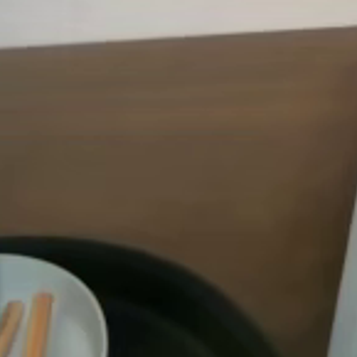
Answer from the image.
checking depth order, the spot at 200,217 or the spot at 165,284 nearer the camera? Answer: spot at 165,284
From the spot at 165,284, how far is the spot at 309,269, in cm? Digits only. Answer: 6.7
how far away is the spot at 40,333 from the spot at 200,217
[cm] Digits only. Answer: 11.1
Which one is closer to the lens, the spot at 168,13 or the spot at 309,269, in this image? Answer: spot at 309,269
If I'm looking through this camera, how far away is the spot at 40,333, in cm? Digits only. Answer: 36.9
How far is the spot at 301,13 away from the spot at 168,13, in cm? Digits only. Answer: 10.9
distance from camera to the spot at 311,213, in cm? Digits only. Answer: 42.4
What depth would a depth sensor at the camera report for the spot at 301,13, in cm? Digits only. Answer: 63.0
